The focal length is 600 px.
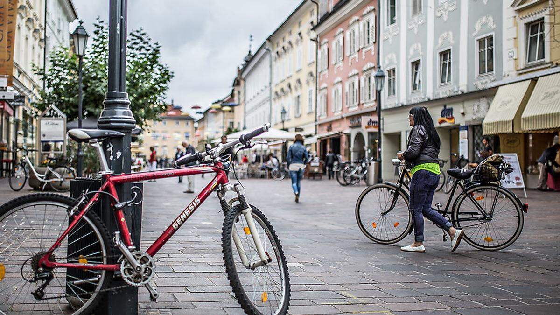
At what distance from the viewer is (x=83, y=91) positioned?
23094mm

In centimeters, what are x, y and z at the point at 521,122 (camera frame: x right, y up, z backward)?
(780, 111, -1939)

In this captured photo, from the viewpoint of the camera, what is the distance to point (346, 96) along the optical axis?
37.4 m

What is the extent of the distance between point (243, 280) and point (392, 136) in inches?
1145

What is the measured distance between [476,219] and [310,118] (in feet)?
127

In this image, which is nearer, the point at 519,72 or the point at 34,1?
the point at 519,72

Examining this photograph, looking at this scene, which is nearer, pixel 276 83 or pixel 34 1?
pixel 34 1

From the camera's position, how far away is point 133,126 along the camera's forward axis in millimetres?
4066

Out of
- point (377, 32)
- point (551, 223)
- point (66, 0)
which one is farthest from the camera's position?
point (66, 0)

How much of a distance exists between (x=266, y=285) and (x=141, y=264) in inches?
30.6

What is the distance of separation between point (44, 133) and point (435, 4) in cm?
1690

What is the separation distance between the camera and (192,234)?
324 inches

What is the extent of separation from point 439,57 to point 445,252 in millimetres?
19975

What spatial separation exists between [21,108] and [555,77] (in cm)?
2915

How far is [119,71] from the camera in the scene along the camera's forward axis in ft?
13.0

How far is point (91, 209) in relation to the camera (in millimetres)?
3551

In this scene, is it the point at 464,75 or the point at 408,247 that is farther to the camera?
the point at 464,75

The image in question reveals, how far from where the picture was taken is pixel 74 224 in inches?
137

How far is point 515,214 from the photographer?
278 inches

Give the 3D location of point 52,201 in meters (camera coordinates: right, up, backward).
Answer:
(-1.33, -0.26, -3.52)

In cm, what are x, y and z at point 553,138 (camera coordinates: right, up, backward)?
(905, 63, -1991)

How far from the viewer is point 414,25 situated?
2797 centimetres

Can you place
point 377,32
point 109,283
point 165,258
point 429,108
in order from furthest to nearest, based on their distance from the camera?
point 377,32 > point 429,108 > point 165,258 > point 109,283
